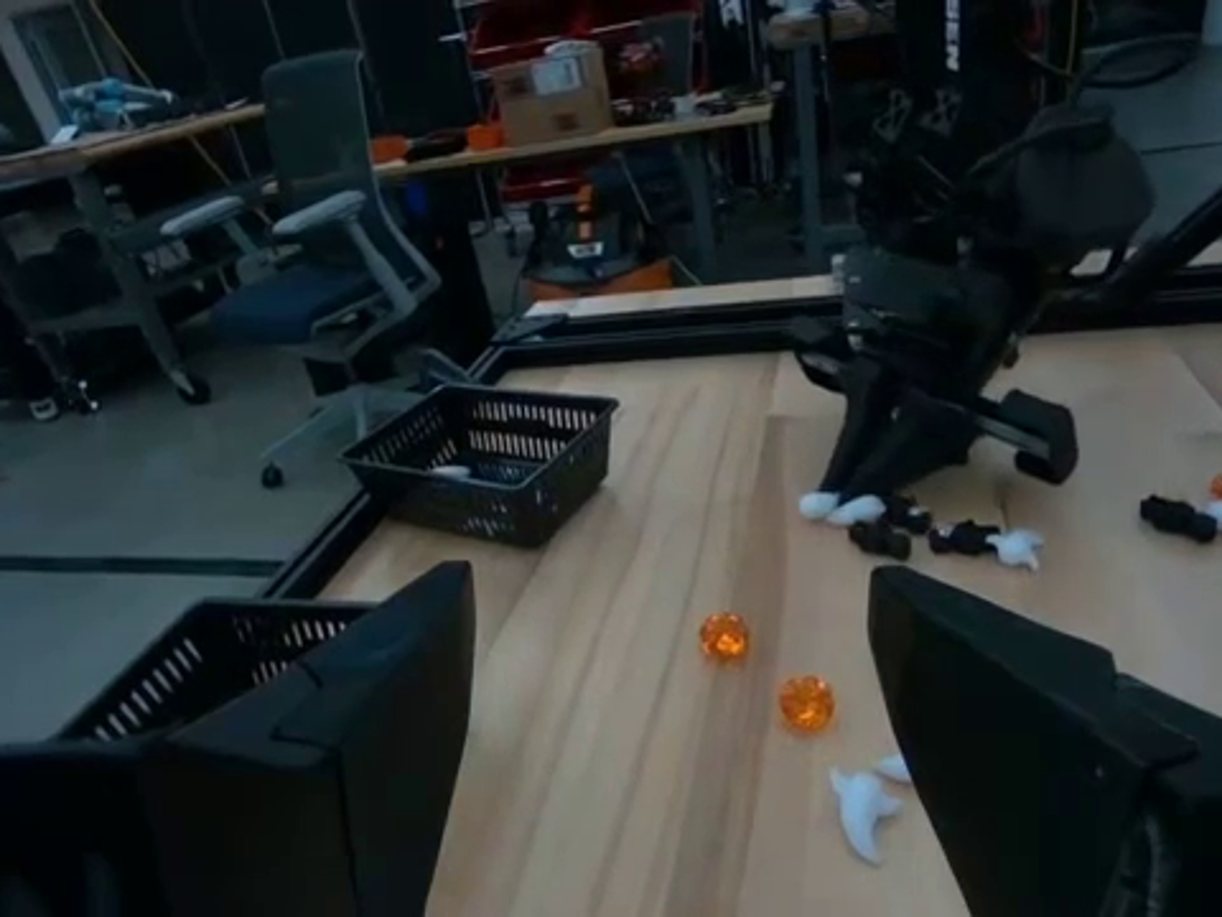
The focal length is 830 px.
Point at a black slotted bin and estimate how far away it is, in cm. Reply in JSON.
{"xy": [525, 436], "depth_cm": 57.4}
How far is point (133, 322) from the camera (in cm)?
336.4
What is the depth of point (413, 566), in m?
0.498
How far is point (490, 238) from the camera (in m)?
3.720
